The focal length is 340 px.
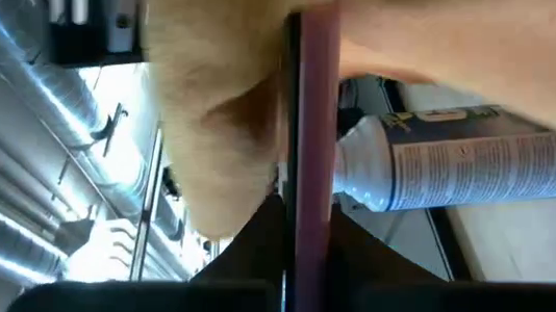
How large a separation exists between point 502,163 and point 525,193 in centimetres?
2.8

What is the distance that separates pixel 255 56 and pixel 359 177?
152 millimetres

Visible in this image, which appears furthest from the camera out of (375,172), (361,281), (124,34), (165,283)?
(375,172)

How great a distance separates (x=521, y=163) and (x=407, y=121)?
70 millimetres

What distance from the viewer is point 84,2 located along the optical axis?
0.121 m

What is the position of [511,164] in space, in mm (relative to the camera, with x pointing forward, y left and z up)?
(206, -141, -5)

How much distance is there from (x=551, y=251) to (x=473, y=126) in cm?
16.2

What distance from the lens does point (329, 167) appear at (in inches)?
2.88

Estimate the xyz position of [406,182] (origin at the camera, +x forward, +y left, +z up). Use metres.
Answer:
(0.206, -0.078, -0.016)

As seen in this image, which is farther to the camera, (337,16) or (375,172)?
(375,172)

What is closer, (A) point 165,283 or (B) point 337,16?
(A) point 165,283

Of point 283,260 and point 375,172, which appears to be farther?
point 375,172

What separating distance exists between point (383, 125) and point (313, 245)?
0.543 feet

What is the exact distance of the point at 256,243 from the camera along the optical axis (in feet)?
0.232

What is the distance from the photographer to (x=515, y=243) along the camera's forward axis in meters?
0.332

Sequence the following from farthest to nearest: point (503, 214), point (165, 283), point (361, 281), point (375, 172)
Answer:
point (503, 214), point (375, 172), point (361, 281), point (165, 283)

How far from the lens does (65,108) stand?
2524mm

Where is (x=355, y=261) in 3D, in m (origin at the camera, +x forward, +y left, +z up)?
(0.065, -0.015, -0.020)

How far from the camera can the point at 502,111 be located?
22.3 cm

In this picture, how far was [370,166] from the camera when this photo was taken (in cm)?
21.1

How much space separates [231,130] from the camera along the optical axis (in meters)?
0.097

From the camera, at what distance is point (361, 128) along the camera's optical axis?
231 millimetres
